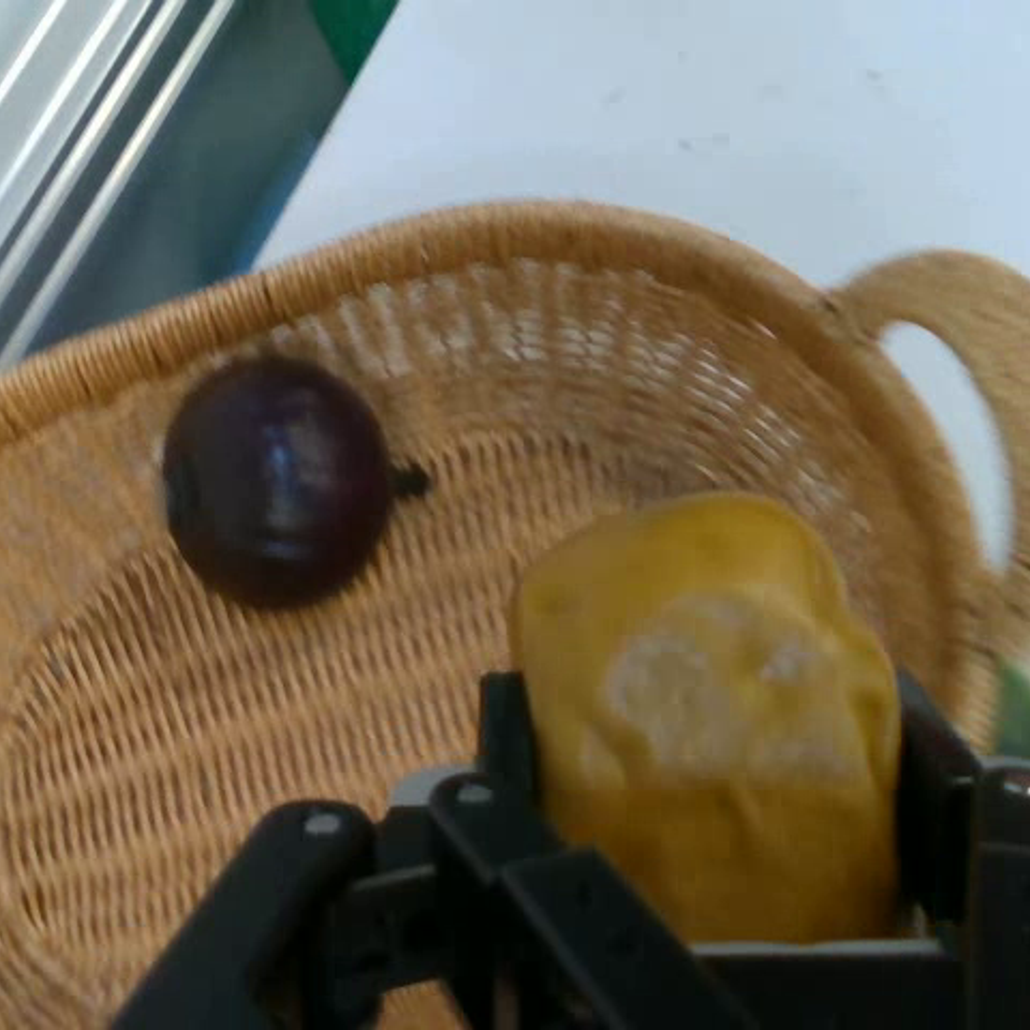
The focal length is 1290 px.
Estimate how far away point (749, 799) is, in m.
0.150
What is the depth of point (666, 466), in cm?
42.3
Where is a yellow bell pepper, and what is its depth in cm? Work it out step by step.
Location: (713, 719)
Edge pixels: (539, 748), (898, 700)
Span in pixels = sqrt((898 - 539)^2 + (748 - 700)^2) = 362 px
Actual span ≈ 4.4 cm
Distance = focal length * actual span / span in pixels = 1290 * 4.4 / 362 = 15.7 cm
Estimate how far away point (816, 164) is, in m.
0.477
